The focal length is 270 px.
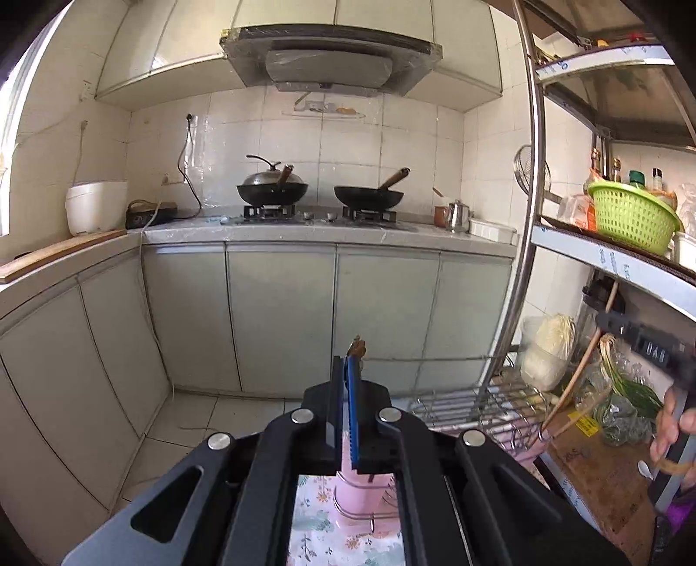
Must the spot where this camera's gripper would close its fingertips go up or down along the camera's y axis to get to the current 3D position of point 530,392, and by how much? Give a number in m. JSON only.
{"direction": "down", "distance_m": 0.185}

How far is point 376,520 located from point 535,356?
1.492ft

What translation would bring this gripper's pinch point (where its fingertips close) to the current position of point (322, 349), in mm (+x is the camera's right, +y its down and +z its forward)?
(-94, 174, 928)

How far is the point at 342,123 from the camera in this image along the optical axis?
123.7cm

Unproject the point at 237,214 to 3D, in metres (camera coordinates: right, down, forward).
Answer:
(-0.601, -0.457, 1.344)

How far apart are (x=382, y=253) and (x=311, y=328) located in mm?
389

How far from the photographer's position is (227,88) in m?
1.041

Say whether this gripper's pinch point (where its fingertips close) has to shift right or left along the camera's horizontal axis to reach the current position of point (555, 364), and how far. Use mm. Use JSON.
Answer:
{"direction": "right", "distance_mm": 450}

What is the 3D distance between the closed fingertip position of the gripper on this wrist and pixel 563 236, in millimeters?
518

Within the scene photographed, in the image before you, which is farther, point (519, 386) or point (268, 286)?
point (268, 286)

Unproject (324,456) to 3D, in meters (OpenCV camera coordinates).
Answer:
(-0.006, 0.046, 0.067)

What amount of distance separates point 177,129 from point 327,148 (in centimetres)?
91.2

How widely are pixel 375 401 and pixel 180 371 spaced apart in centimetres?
125.6

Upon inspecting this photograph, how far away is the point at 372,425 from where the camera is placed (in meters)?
0.078

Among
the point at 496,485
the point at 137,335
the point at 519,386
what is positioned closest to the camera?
the point at 496,485

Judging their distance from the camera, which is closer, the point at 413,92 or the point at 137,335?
the point at 137,335

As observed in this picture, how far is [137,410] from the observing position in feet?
2.436

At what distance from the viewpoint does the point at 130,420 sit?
68.1cm

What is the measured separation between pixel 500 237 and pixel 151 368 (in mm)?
1599

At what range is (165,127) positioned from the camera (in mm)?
1068

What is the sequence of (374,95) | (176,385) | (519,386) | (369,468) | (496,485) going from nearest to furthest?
(496,485) < (369,468) < (519,386) < (176,385) < (374,95)

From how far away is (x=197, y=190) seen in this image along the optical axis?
49.43 inches

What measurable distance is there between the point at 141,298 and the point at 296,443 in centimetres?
111.1

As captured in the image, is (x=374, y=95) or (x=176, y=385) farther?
(x=374, y=95)

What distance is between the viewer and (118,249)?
654 mm

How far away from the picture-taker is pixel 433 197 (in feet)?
4.703

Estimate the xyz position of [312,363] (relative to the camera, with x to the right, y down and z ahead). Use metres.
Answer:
(-0.138, 0.273, 1.078)
